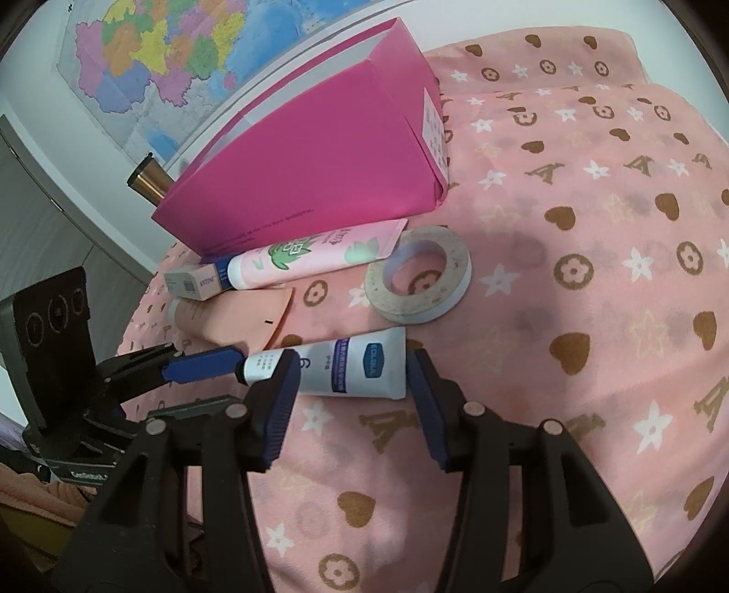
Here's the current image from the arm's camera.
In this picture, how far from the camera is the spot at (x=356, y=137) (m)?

It's 0.139 m away.

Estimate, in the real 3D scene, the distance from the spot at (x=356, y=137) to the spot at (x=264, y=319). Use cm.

Estimated: 13.5 cm.

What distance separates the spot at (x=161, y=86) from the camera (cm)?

That's 36.2 cm.

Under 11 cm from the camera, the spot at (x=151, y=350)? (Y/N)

N

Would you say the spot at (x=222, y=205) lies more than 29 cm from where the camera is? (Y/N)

N

